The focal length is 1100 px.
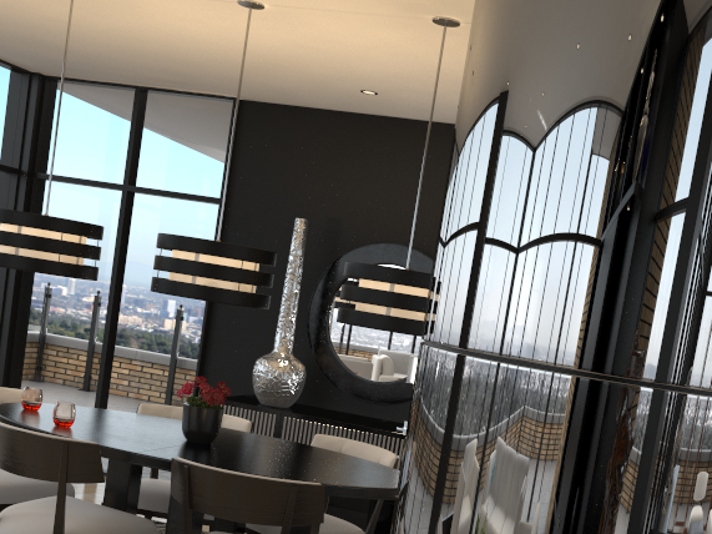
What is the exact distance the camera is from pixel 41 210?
26.8 ft

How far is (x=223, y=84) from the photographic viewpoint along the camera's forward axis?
729 cm

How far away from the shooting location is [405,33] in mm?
5153

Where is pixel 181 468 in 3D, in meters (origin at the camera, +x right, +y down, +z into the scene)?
(-0.68, 0.78, 4.27)

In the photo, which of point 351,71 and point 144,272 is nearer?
point 351,71

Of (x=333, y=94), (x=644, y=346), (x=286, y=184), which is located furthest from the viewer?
(x=286, y=184)

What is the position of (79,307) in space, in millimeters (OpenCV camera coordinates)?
(-1980, 299, 8027)

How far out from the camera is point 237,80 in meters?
7.08

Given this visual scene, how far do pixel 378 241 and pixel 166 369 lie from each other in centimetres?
177

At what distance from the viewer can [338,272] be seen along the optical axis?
292 inches

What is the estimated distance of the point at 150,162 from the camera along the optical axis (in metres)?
7.93

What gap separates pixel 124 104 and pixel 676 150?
716 centimetres

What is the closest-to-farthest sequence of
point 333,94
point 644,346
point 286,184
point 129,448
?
point 644,346 < point 129,448 < point 333,94 < point 286,184

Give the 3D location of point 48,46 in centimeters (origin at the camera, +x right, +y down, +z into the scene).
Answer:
(-186, -131, 704)

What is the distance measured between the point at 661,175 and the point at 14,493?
448cm

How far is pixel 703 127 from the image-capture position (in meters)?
1.21

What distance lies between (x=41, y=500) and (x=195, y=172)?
3.45 meters

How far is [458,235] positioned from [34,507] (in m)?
3.79

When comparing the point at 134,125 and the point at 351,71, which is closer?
the point at 351,71

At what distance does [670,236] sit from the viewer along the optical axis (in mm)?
1208

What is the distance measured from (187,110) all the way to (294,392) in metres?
2.18

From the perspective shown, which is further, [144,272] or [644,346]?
[144,272]

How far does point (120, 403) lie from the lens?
7.87 m
